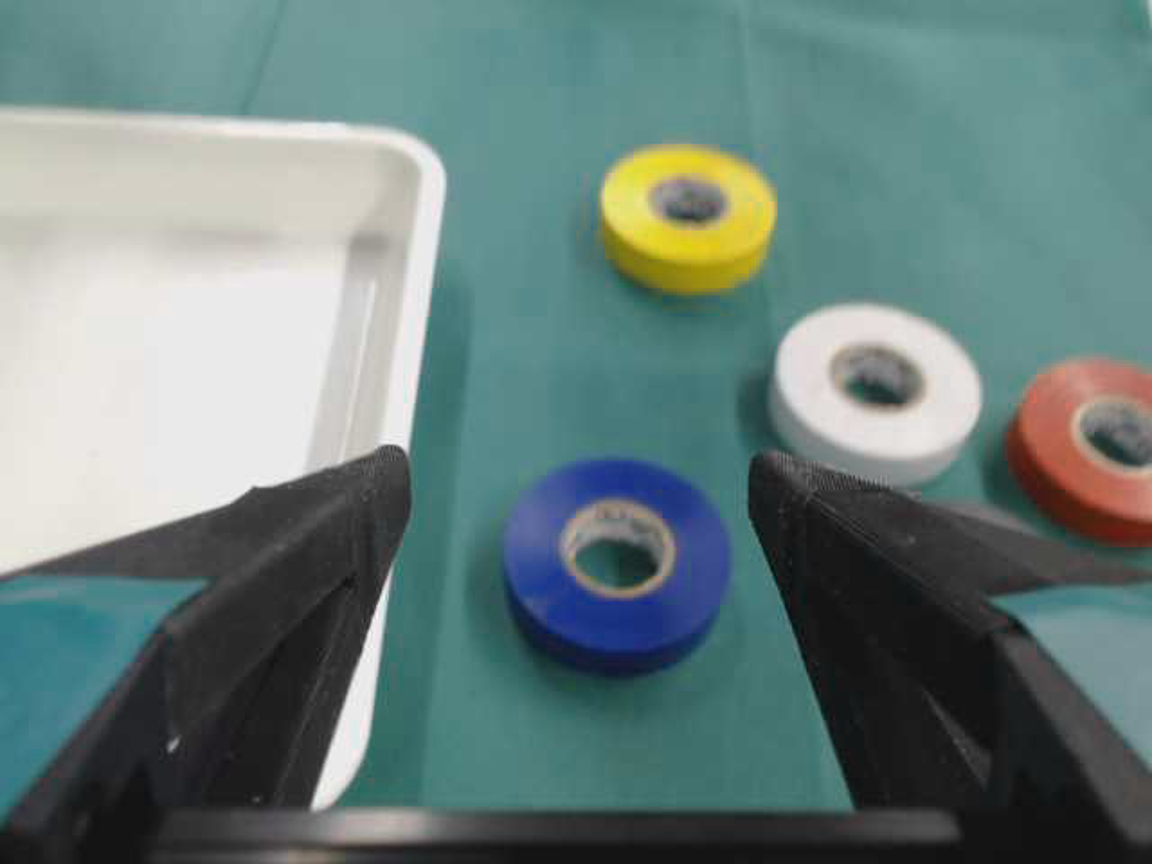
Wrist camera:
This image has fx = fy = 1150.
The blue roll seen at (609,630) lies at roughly 13.8 in from the camera.
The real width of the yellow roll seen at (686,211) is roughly 2.8 in.
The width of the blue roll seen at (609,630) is 2.8 in.
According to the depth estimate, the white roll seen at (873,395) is 17.4 in from the camera.
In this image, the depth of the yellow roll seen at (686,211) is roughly 19.3 in.
